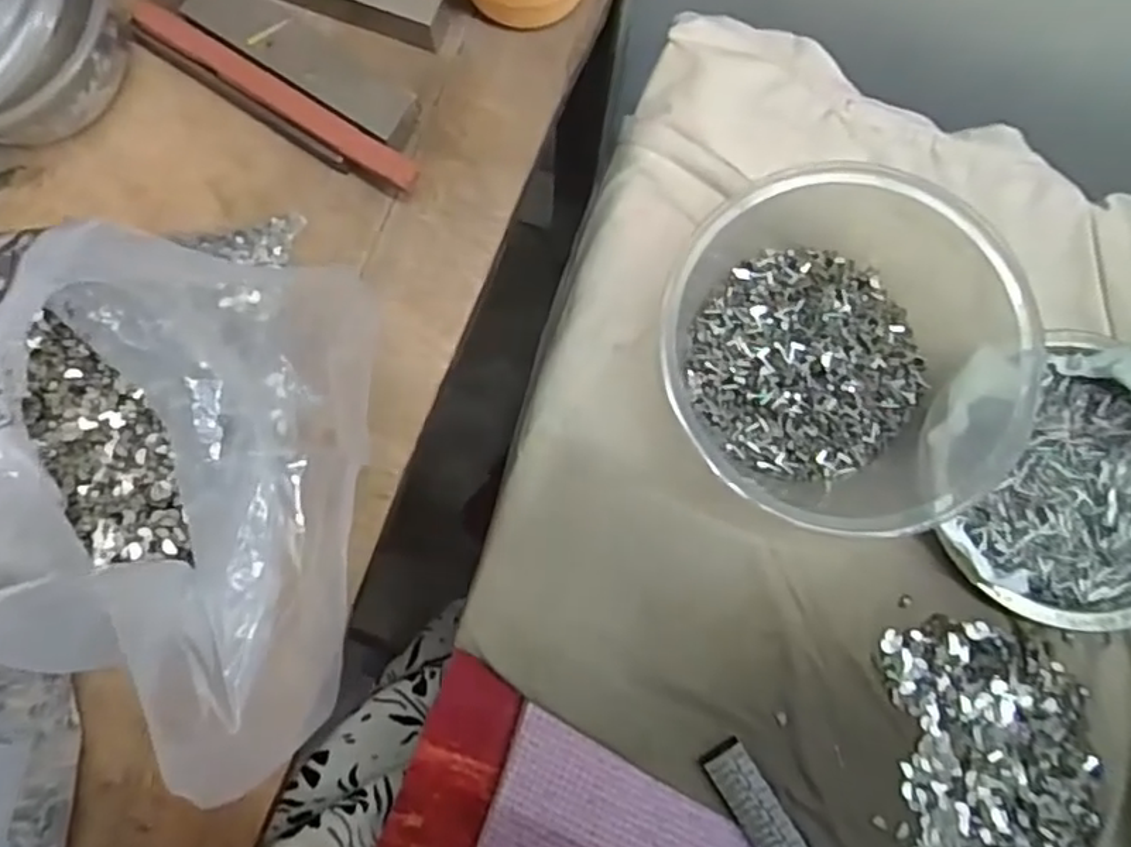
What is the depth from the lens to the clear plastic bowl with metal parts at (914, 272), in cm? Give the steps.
Edges: (660, 351), (1046, 351)
Actual size across the line of sight ≈ 16.1 cm
Size in pixels = 1046 - 660 = 386 px
Focal length ≈ 810 px
Depth = focal length · actual size / size in pixels = 810 · 16.1 / 386 = 33.8 cm
